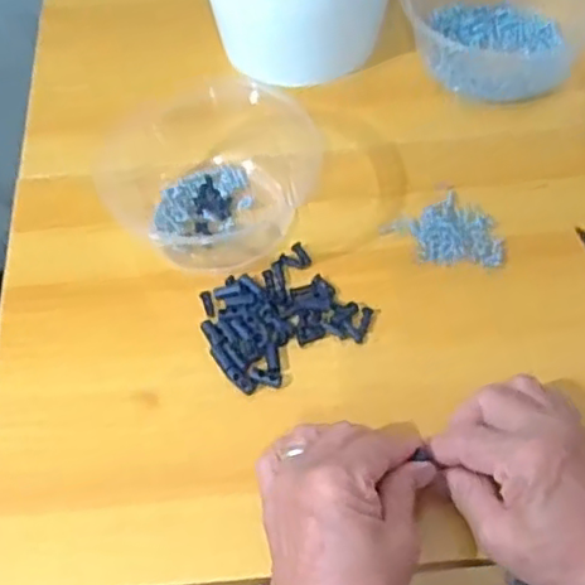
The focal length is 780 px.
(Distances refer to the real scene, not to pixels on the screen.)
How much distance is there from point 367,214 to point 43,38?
0.31 metres

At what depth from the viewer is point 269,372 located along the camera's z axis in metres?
0.44

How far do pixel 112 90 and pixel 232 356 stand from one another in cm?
25.0

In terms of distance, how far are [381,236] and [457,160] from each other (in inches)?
3.25

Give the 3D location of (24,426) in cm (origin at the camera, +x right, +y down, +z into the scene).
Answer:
(-15.0, 7.5, 42.9)

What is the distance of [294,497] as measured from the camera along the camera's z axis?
34.8cm

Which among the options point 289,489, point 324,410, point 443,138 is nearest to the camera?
point 289,489

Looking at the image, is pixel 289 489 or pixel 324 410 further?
pixel 324 410

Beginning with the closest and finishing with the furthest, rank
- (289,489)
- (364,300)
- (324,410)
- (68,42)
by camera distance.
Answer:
(289,489), (324,410), (364,300), (68,42)

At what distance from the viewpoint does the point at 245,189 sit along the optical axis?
51.4 cm

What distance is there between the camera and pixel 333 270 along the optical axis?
479 mm

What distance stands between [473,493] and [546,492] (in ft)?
0.14

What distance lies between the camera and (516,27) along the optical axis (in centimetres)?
58.4

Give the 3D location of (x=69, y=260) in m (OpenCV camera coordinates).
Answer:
(-0.141, -0.020, 0.493)

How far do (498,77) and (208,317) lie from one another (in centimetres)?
26.9

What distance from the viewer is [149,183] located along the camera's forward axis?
52.4 cm

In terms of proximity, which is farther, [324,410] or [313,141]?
[313,141]

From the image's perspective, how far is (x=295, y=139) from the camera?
48.6cm

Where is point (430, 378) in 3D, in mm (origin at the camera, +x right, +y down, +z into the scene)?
(76, 48, 434)

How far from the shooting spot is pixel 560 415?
0.37 metres

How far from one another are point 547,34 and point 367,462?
0.38m

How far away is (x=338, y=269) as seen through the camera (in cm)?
48.0

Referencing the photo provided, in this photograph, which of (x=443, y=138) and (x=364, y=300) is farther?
(x=443, y=138)
